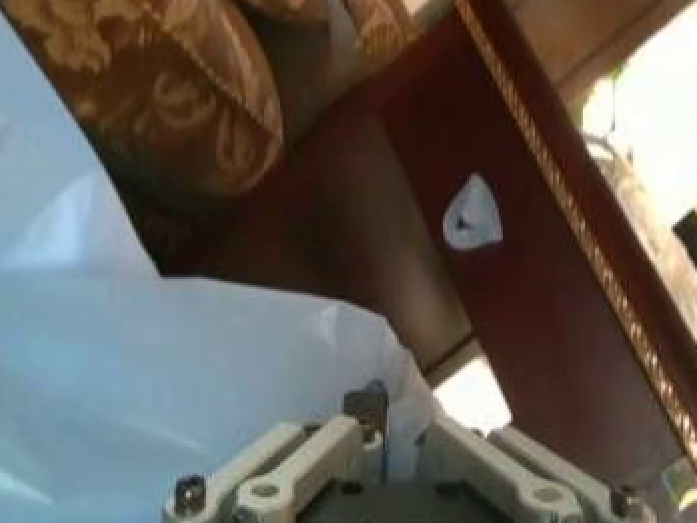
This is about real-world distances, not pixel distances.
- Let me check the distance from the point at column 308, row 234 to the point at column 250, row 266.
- I get 3.0 in.
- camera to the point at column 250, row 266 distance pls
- 30.4 in, roughly.
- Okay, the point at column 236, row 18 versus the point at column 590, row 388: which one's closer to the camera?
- Should be the point at column 590, row 388.
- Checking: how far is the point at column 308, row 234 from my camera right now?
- Depth: 29.9 in.
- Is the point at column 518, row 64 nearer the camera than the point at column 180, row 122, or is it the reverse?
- The closer one is the point at column 518, row 64.
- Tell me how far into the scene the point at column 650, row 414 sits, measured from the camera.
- It's 22.7 in away.
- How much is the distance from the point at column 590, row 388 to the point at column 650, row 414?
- 2.0 in
